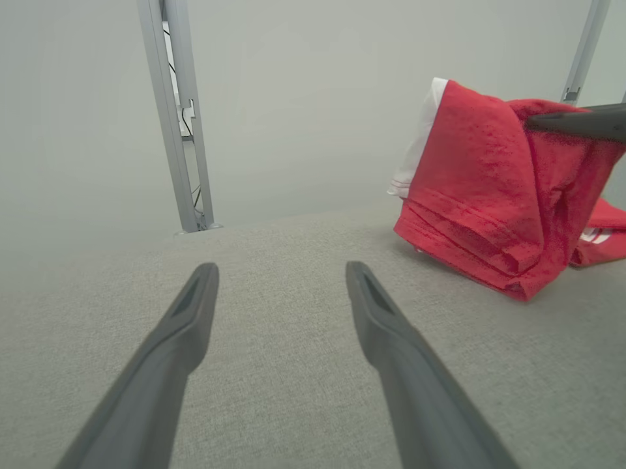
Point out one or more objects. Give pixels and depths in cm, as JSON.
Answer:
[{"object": "garment", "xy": [484, 195], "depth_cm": 28.7}]

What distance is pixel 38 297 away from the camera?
0.269 meters

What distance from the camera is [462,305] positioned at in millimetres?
275

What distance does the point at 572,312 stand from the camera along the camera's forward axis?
0.273 m

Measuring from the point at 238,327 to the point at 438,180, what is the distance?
0.222 meters

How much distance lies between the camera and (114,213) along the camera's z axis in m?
0.600

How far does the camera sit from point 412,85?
2.431 feet

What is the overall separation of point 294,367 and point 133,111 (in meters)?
0.549

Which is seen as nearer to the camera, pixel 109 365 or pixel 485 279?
pixel 109 365

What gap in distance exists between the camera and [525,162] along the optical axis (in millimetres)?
269

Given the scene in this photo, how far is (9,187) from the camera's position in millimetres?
507

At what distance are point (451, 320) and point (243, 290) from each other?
6.83 inches

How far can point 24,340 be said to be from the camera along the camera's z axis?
0.219 metres

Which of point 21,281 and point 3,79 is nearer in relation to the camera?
point 21,281

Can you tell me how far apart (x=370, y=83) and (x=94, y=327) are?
0.681 m

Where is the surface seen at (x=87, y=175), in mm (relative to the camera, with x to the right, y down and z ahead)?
(-413, -109, 554)

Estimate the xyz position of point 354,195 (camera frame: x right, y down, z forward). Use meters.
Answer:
(0.102, -0.097, 0.813)

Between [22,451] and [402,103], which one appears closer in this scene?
[22,451]
